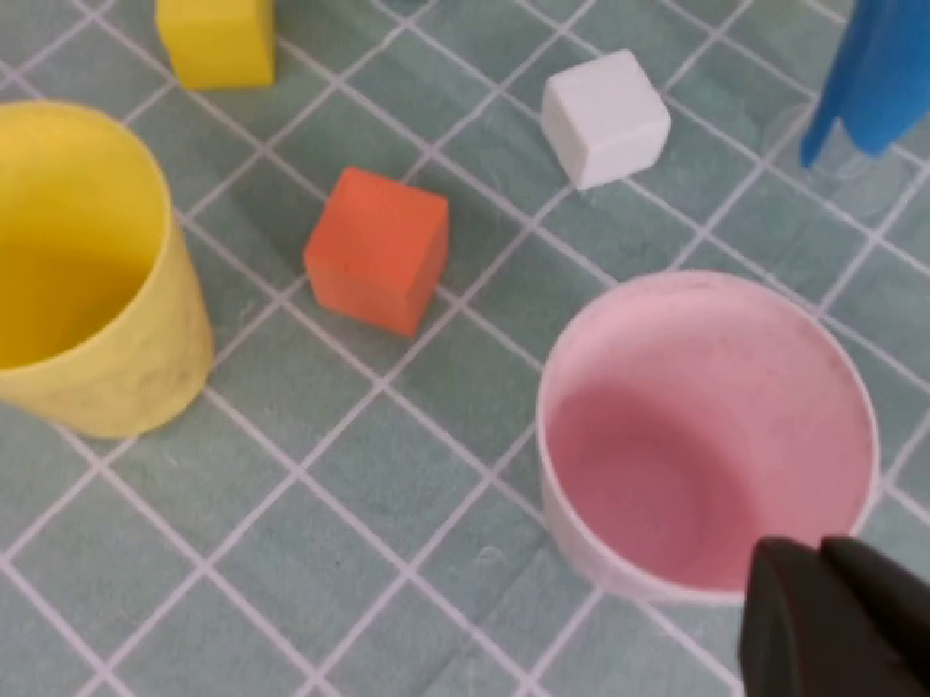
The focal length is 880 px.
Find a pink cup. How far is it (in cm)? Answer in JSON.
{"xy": [705, 420], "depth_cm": 27.7}
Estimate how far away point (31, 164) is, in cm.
24.6
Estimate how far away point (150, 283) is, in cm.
21.7
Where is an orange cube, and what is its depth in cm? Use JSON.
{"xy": [375, 253], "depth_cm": 27.9}
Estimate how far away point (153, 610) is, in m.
0.271
